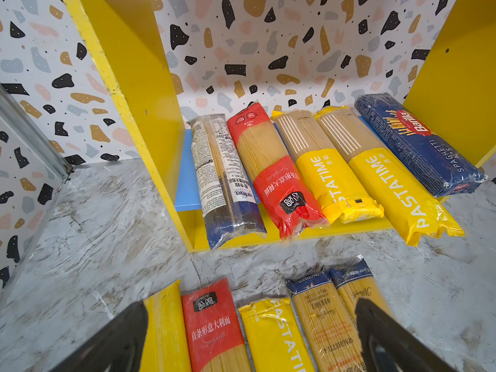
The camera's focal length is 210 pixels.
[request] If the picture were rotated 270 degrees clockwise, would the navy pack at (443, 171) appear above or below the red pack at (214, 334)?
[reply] above
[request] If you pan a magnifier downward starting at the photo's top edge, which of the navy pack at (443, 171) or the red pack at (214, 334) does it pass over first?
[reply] the navy pack
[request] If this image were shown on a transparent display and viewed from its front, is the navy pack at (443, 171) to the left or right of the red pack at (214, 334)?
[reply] right
